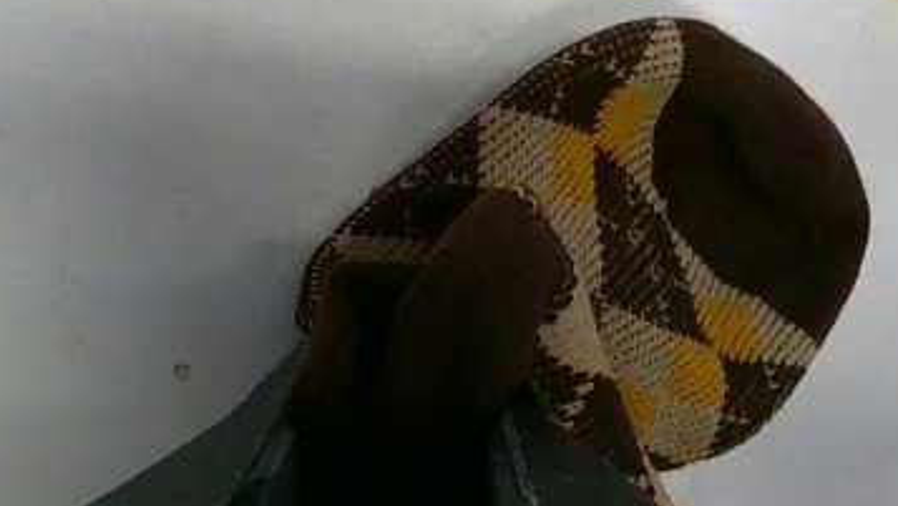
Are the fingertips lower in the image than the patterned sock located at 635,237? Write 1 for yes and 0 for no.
1
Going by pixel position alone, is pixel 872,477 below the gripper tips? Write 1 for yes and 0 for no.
1
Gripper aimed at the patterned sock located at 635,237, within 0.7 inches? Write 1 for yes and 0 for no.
0
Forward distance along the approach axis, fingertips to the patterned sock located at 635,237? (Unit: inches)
1.3
